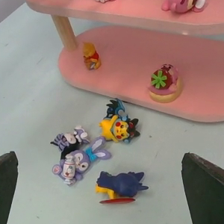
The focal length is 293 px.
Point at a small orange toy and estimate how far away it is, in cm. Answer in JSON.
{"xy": [92, 58], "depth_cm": 54.3}
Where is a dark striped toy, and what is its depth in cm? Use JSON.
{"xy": [68, 141], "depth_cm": 47.0}
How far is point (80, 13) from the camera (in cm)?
39.7
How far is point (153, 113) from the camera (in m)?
0.50
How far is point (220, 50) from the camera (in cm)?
50.9
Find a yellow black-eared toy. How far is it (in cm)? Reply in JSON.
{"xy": [118, 124], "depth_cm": 45.5}
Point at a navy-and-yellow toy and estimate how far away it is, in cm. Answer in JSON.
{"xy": [120, 184], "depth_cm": 40.1}
